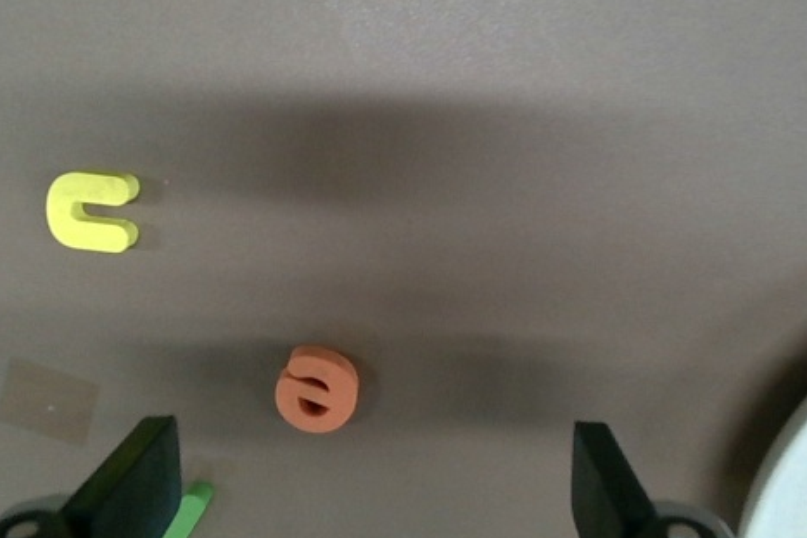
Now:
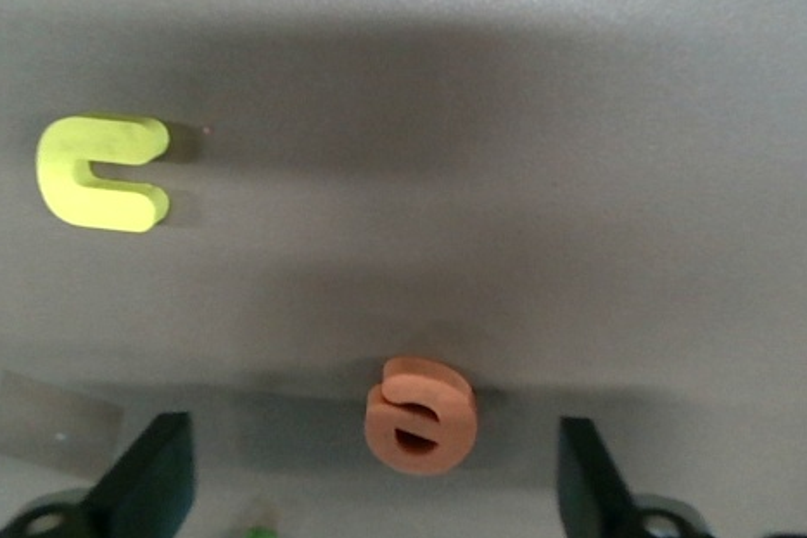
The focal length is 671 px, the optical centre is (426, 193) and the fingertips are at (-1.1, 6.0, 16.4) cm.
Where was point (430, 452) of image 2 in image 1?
[323, 415]
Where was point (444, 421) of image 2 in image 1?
[333, 391]
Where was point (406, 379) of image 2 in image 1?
[306, 360]
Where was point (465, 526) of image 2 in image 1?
[354, 473]
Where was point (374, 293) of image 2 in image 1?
[285, 297]
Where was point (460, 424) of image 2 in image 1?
[345, 393]
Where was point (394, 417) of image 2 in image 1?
[297, 388]
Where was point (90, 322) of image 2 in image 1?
[77, 320]
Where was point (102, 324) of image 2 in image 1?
[86, 321]
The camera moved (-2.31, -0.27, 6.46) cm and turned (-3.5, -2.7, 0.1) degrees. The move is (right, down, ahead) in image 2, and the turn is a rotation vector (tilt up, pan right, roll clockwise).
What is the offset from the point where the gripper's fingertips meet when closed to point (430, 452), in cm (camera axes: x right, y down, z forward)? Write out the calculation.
Match in image 1: (323, 415)
Lens distortion: small
With the camera's turn undone = (323, 415) rotated by (3.5, 2.7, -0.1) degrees = (357, 369)
Shift in y = 369 − 452 = -83 px
Pixels from centre = 369 − 193 = 176 px
Depth = (focal length × move down − pixels from centre × move ahead) ÷ shift = (671 × (-0.27) − 176 × 6.46) ÷ (-83) = (-181.17 − 1136.96) ÷ (-83) = -1318.13 ÷ (-83) = 15.9 cm
Right of the camera = (x − centre x) × depth ÷ focal length = (430 − 426) × 15.9 ÷ 671 = 0.1 cm
Down from the camera = (y − centre y) × depth ÷ focal length = (452 − 193) × 15.9 ÷ 671 = 6.1 cm
From the fingertips = (right, down, depth) − fingertips = (0.1, 6.1, 15.9) − (-1.1, 6.0, 16.4) = (1.2, 0.1, -0.5) cm
Would the fingertips close on that exact spot? yes
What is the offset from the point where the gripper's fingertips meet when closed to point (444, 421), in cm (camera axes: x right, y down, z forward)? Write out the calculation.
Match in image 1: (333, 391)
Lens distortion: small
With the camera's turn undone = (333, 391) rotated by (3.5, 2.7, -0.1) degrees = (367, 346)
Shift in x = 367 − 444 = -77 px
Pixels from centre = 367 − 426 = -59 px
Depth = (focal length × move right − pixels from centre × move ahead) ÷ shift = (671 × (-2.31) − (-59) × 6.46) ÷ (-77) = (-1550.01 − (-381.14)) ÷ (-77) = -1168.87 ÷ (-77) = 15.2 cm
Right of the camera = (x − centre x) × depth ÷ focal length = (444 − 426) × 15.2 ÷ 671 = 0.4 cm
Down from the camera = (y − centre y) × depth ÷ focal length = (421 − 193) × 15.2 ÷ 671 = 5.2 cm
From the fingertips = (right, down, depth) − fingertips = (0.4, 5.2, 15.2) − (-1.1, 6.0, 16.4) = (1.5, -0.8, -1.2) cm
Would the fingertips close on that exact spot? yes
